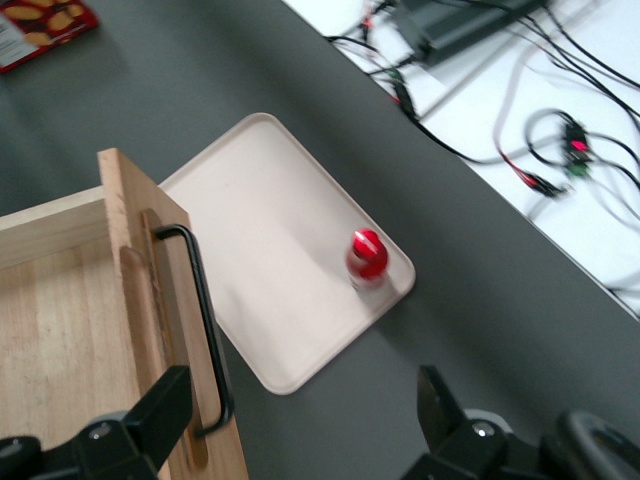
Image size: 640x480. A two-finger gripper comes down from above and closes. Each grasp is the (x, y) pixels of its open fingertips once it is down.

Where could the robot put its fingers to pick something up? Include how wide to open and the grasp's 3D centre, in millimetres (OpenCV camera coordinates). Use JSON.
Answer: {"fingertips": [[338, 228], [394, 279]], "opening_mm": 81, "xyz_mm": [44, 14, 411]}

